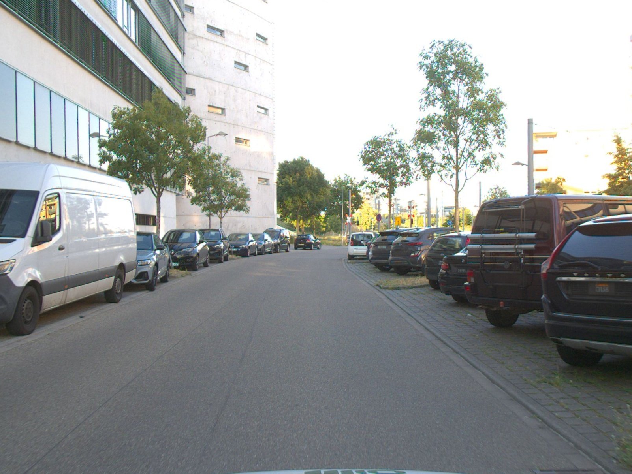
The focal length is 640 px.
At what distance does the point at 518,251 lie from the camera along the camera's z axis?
356 inches

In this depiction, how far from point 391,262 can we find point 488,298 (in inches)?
506

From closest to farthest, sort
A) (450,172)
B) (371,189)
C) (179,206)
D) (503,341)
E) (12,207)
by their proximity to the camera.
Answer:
(503,341), (12,207), (450,172), (371,189), (179,206)

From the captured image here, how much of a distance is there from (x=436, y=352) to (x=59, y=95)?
20.1 m

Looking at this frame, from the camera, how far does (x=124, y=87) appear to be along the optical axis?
32.3 metres

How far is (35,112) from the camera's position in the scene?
23294 millimetres

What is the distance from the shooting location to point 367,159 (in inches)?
1340

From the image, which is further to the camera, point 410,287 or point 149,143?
point 149,143

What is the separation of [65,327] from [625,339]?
802 cm

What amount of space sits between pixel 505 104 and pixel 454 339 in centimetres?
1132

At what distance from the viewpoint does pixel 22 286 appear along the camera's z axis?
8.93 meters

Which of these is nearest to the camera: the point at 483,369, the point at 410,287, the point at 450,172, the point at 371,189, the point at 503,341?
the point at 483,369

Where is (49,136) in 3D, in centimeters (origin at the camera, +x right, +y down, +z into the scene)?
(-949, -342, 2279)

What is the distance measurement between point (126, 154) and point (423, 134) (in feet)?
31.4

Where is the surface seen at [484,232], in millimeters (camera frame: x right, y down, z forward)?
(2519, -72, 9511)

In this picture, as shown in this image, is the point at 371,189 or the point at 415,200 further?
the point at 415,200

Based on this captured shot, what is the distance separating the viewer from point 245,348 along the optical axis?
850 cm

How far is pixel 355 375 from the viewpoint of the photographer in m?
6.89

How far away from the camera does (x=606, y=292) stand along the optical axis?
20.3ft

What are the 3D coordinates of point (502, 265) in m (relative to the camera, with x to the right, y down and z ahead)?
(2.74, 0.40, 9.35)

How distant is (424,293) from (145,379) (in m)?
9.83

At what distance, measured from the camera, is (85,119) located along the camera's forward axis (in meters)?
26.5
